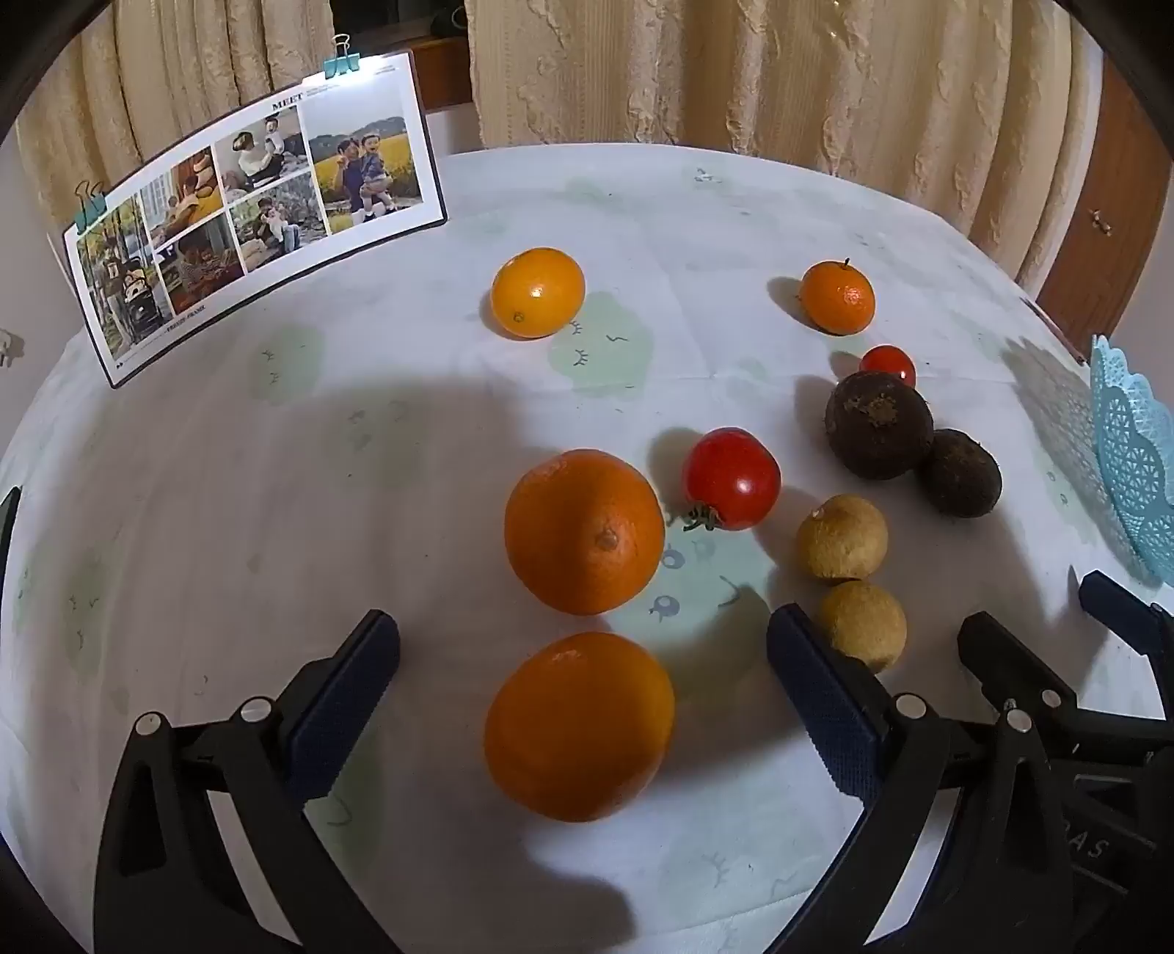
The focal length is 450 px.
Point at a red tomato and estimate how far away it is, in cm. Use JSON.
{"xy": [731, 475], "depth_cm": 11.4}
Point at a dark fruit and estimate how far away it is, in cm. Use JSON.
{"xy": [878, 422], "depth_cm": 12.6}
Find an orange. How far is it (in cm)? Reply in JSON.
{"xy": [580, 726], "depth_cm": 7.0}
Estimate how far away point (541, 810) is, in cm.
6.6
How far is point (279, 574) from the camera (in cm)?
11.9
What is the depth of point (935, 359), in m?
0.182
